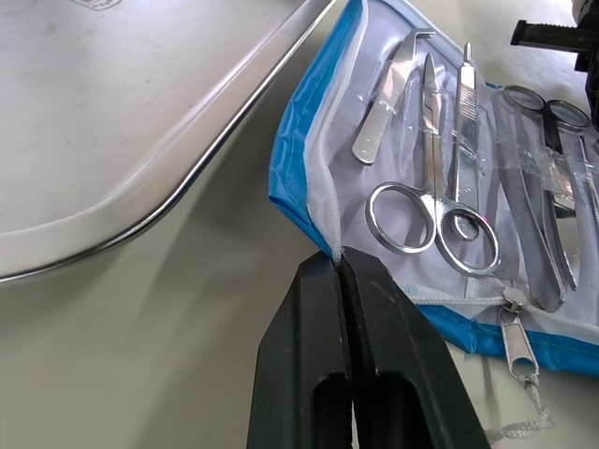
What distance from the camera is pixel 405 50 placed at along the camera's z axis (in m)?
0.175

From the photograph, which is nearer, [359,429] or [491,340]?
[359,429]

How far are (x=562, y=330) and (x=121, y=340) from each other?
0.131 metres

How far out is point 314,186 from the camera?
93 mm

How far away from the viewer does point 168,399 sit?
9.2 cm

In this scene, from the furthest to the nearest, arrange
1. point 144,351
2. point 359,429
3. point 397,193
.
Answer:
point 397,193 → point 144,351 → point 359,429

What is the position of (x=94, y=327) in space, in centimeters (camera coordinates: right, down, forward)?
(-5.6, 2.8, 9.8)

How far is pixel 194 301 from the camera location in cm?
10.8

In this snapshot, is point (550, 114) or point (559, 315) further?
point (550, 114)

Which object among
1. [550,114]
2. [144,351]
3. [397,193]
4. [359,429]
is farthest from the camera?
[550,114]

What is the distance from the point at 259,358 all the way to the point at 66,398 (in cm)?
6.0

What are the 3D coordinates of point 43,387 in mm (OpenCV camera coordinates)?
(-63, 40, 89)

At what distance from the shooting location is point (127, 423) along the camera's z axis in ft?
0.287

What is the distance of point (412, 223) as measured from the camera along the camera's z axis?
0.125m

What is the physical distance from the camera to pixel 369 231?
0.382ft

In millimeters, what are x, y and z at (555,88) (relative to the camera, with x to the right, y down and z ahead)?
(172, -92, 246)

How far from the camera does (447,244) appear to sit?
0.411 feet

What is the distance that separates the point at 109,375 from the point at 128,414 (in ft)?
0.037

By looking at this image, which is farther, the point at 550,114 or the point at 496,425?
the point at 550,114

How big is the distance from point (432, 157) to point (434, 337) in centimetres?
9.8

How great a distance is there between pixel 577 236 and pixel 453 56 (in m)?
0.114

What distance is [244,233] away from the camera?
122 mm

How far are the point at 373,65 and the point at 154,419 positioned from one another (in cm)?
15.1
